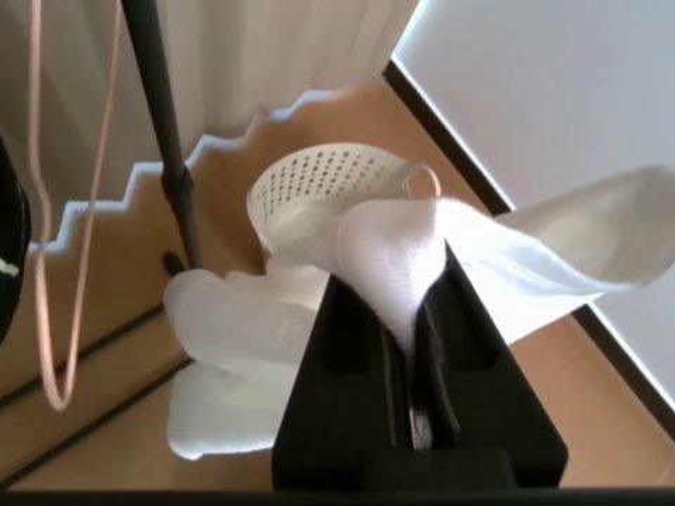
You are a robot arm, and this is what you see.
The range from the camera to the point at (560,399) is 1378 mm.
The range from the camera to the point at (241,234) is 1361 mm.
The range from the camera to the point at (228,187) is 1400 mm.
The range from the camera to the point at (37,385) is 1119 mm.
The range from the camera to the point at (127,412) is 1142 mm.
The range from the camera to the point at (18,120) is 844 mm.
